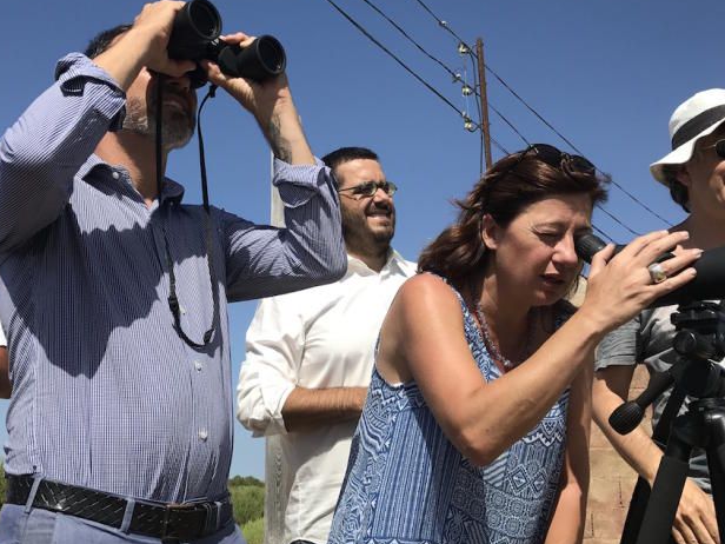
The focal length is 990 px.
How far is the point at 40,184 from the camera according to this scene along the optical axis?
1.78 meters

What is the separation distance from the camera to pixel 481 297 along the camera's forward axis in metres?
2.09

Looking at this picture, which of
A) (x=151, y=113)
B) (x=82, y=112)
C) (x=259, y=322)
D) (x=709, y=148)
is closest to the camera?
(x=82, y=112)

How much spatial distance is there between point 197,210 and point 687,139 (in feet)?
4.45

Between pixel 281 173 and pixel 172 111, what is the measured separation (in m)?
0.28

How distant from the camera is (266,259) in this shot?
231 cm

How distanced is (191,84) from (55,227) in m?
0.51

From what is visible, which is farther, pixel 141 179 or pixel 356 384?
pixel 356 384

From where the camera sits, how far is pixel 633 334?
2694 mm

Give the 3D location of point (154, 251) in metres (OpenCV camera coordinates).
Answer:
(-0.43, -0.04, 2.06)

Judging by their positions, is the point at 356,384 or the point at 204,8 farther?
the point at 356,384

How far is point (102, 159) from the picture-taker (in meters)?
2.16

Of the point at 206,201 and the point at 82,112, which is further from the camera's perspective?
the point at 206,201

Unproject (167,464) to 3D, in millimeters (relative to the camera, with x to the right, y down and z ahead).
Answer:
(-359, 354, 1829)

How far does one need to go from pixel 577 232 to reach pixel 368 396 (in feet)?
1.77

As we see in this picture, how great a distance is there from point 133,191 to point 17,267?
0.32 m

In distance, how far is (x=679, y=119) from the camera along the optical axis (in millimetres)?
2757

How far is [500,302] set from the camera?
2.05m

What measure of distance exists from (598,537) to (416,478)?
5591 millimetres

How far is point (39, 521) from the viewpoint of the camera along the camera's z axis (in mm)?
1702

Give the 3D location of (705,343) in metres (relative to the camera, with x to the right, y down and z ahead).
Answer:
(0.65, 0.13, 1.89)

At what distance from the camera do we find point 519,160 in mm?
2063

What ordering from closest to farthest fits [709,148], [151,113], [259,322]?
[151,113] < [709,148] < [259,322]
